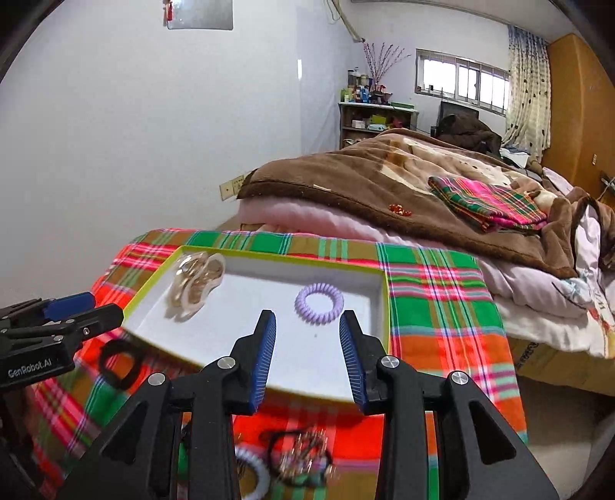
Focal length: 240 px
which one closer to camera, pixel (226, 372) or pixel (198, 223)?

Pixel (226, 372).

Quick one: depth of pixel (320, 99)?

164.9 cm.

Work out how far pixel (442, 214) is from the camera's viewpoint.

49.4 cm.

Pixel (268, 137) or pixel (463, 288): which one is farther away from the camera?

Pixel (268, 137).

